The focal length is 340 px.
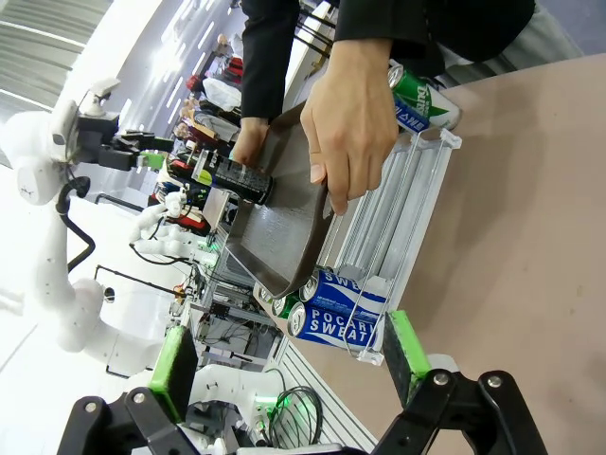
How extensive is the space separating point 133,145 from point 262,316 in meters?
2.44

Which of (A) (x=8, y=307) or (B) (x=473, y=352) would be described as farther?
(A) (x=8, y=307)

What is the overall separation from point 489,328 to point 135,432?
14.87 inches

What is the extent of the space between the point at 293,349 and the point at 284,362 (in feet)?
0.19

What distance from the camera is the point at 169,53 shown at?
431.3cm

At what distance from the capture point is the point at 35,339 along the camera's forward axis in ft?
9.27

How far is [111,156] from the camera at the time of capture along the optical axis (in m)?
0.47

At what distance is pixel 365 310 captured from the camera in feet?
1.63

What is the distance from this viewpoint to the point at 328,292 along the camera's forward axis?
0.47 m

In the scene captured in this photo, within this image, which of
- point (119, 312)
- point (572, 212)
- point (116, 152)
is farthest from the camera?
point (119, 312)

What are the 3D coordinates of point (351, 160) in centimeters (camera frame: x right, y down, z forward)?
(4.8, -7.5, 34.0)

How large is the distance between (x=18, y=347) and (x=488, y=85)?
4.17 metres

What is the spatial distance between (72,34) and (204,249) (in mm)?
3336

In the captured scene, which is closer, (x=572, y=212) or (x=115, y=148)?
(x=572, y=212)

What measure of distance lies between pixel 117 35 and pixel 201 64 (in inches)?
57.00

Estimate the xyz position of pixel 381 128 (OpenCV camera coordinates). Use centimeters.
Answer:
(7.7, -10.6, 32.7)

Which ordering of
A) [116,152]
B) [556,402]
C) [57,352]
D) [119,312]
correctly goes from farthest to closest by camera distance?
[57,352], [119,312], [116,152], [556,402]

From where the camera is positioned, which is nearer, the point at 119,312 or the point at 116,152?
the point at 116,152

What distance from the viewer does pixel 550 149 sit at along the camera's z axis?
0.34 metres

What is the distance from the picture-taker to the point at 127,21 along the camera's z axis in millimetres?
3348

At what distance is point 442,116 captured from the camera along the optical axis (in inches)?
20.15

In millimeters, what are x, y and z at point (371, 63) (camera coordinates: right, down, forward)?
(67, -170, 310)

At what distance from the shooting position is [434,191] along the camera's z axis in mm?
515
